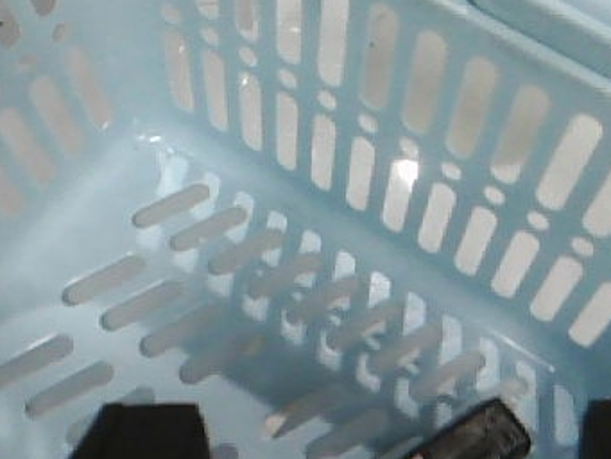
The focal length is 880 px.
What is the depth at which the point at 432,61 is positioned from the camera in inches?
11.74

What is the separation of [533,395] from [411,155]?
0.123 meters

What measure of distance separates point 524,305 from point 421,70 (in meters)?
0.122

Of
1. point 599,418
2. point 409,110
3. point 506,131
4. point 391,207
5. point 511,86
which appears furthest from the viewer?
point 391,207

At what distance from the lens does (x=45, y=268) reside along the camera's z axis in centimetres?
40.5

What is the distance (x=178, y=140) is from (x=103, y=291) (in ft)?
0.273

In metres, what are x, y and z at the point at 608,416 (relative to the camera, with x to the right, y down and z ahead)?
(0.037, 0.023, 0.106)

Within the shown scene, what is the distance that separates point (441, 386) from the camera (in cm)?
38.1

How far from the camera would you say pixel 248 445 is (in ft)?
1.214

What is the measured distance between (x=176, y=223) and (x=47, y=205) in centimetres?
5.7

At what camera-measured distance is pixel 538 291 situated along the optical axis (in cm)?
35.7

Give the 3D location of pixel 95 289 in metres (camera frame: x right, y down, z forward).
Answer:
(-0.093, 0.027, 0.402)

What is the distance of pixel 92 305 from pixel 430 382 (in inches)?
6.01

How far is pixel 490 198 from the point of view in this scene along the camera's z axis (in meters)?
0.327

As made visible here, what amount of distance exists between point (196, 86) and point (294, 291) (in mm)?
101

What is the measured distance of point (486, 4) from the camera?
0.261 m

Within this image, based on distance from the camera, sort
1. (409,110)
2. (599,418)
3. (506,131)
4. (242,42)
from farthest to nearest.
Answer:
(242,42)
(409,110)
(506,131)
(599,418)

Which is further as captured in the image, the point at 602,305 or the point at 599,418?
the point at 602,305

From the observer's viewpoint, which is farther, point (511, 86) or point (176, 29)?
point (176, 29)

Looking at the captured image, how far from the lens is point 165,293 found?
401mm

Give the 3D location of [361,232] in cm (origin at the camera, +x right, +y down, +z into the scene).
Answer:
(2.6, 0.1, 40.5)

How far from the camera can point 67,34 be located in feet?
1.166

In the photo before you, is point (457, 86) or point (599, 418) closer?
point (599, 418)
